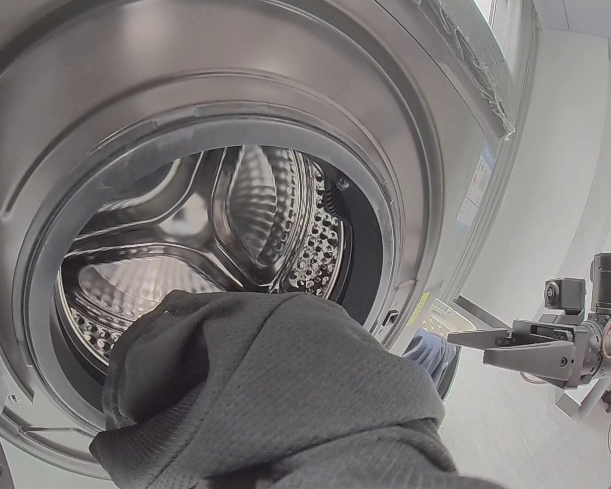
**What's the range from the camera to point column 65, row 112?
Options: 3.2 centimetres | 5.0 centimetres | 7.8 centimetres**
7.8 centimetres

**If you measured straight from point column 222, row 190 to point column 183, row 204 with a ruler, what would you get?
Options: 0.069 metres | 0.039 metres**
0.069 metres

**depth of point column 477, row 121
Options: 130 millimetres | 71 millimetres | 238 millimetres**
238 millimetres

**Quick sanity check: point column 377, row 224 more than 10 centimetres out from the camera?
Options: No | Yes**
Yes

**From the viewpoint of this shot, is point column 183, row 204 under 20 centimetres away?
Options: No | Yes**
No

